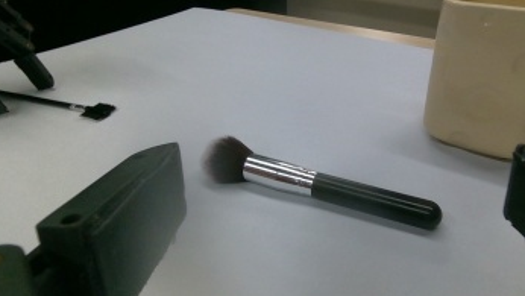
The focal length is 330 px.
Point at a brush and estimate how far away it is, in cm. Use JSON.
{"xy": [234, 166], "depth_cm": 22.6}
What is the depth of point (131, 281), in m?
0.065
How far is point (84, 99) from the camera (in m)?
0.354
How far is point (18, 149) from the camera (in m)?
0.283
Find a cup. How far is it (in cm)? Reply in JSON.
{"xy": [513, 25], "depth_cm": 19.2}
